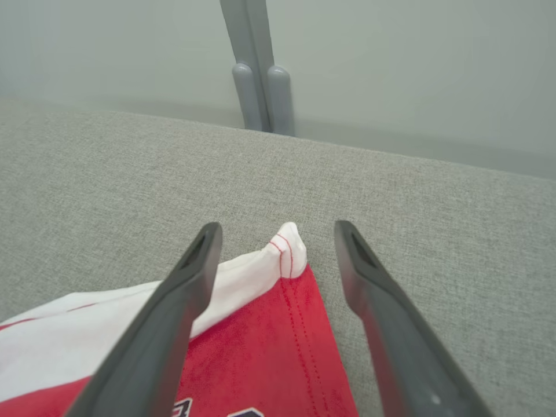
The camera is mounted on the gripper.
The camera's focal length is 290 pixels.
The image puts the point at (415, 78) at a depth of 41.3 centimeters.
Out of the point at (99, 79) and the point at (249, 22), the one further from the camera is the point at (99, 79).
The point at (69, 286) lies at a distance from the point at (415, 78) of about 47.1 centimeters.
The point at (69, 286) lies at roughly 18.0 centimeters from the camera.
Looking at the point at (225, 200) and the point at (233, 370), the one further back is the point at (225, 200).
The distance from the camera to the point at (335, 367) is 14.7 centimeters.
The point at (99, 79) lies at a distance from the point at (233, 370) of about 72.0 centimeters.
